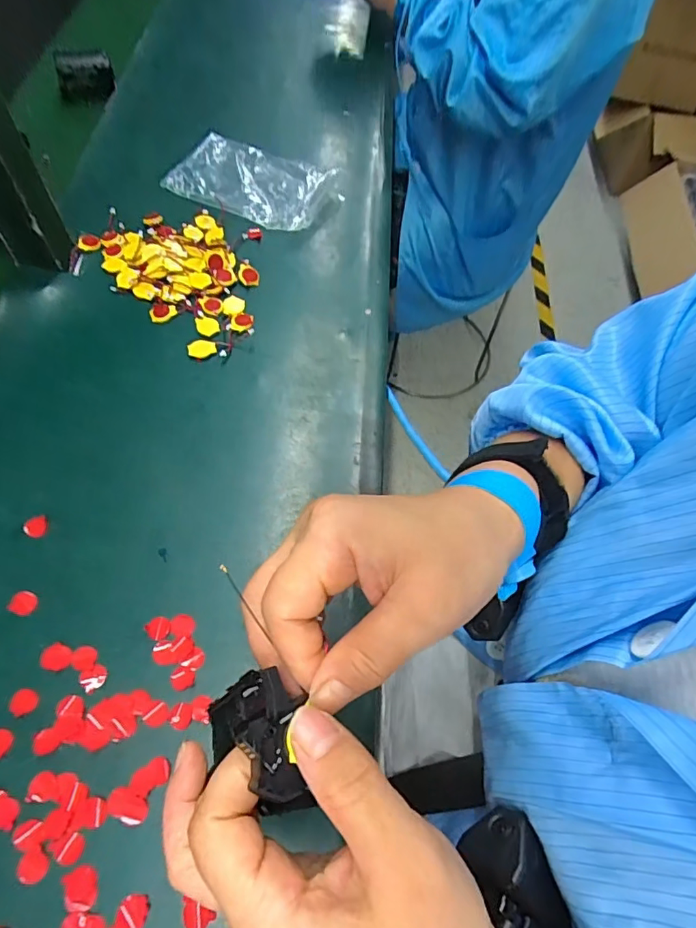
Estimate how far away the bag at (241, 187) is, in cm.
55.0
